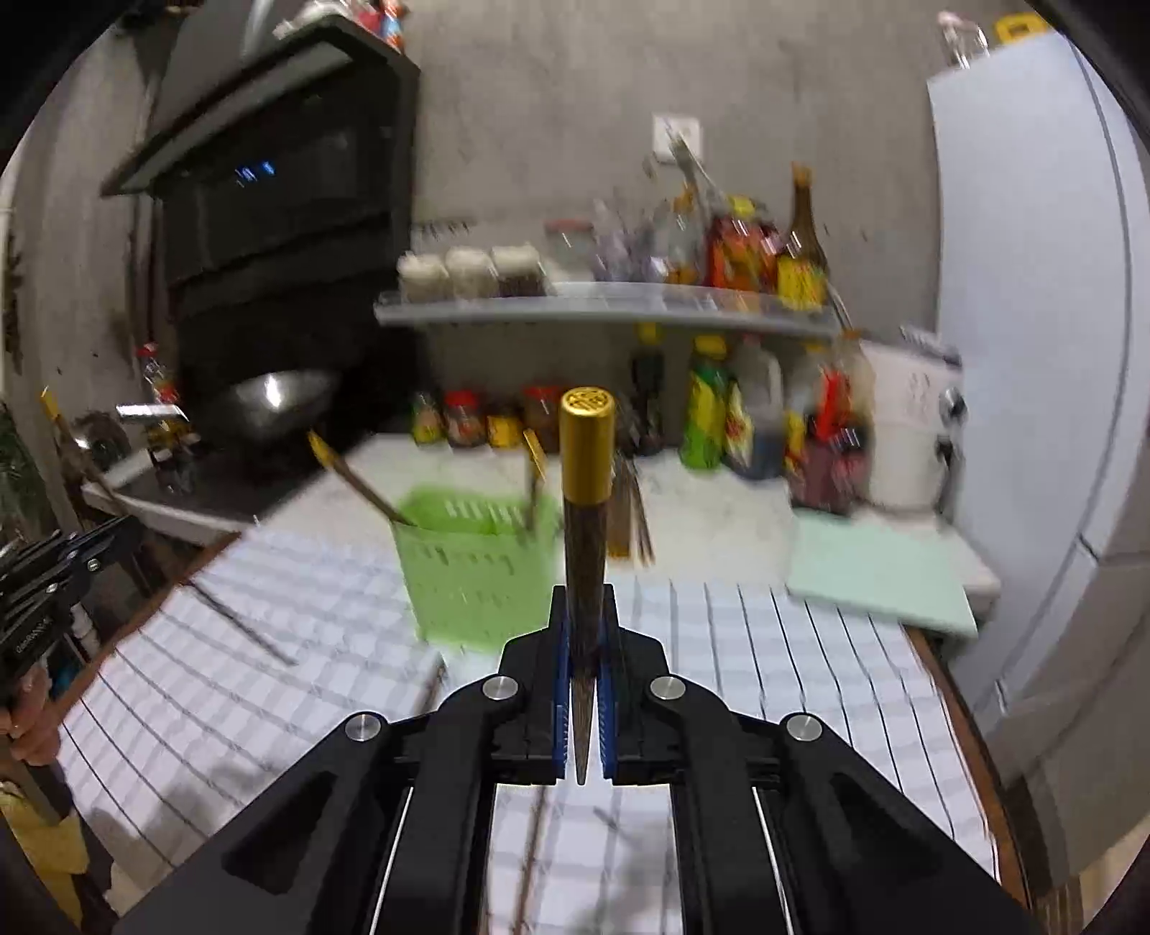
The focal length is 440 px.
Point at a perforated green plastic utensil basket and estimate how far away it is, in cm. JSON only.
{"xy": [476, 579], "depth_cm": 35.4}
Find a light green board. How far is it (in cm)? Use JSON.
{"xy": [860, 566], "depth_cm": 48.7}
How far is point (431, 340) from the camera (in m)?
0.824
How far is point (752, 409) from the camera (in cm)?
70.2
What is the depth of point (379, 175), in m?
0.624
